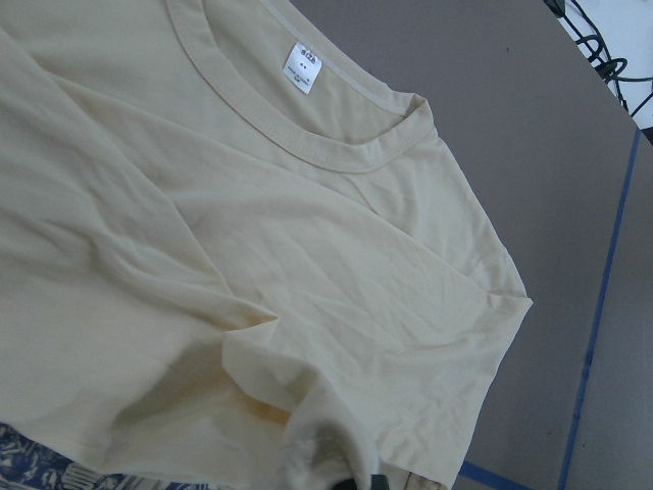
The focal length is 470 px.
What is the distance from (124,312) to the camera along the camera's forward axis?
21.4cm

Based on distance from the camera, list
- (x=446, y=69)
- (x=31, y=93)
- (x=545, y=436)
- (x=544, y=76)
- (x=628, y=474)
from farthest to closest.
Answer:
(x=628, y=474) > (x=544, y=76) > (x=545, y=436) > (x=446, y=69) > (x=31, y=93)

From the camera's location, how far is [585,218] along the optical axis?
44.7 centimetres

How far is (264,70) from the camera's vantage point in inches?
10.52

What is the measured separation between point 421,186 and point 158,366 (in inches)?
8.05

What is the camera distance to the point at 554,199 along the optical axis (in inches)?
16.60

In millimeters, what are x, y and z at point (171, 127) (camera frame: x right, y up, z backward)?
(-76, 59, -234)

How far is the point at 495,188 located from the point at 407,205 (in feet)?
0.33

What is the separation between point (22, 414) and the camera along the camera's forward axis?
18.9cm

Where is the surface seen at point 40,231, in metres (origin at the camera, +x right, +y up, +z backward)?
(-0.120, 0.007, -0.198)

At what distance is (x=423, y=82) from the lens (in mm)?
340

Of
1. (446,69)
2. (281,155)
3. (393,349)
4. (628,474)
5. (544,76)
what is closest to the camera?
(281,155)

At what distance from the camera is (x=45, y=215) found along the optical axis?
19.9 centimetres

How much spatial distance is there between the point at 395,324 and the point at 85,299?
0.589 ft

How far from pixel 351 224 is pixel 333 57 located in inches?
4.11

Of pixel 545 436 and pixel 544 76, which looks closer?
pixel 545 436

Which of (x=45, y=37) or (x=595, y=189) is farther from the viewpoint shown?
(x=595, y=189)

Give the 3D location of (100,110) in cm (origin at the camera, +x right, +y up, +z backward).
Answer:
(-10.3, 6.3, -21.6)

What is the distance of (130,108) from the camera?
22.4cm

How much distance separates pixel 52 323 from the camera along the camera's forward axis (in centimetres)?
19.8

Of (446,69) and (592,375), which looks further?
(592,375)

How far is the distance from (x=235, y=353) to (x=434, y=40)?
26.7cm

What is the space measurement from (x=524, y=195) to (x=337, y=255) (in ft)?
0.67
